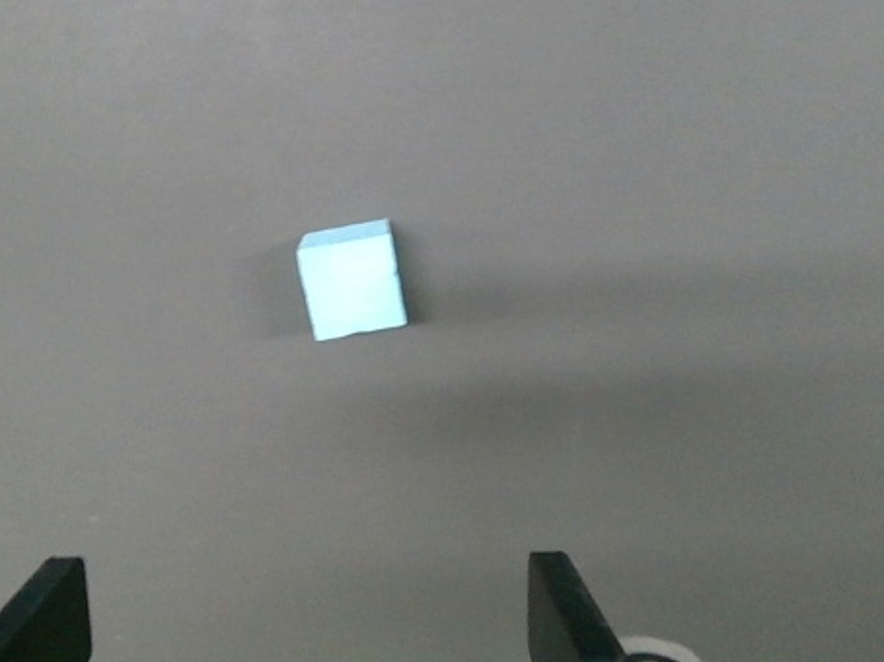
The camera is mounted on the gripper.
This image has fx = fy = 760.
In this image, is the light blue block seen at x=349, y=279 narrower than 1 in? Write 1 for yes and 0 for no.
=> 0
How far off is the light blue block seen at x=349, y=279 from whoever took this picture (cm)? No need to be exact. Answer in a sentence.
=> From where the picture was taken, the light blue block seen at x=349, y=279 is about 48 cm away.
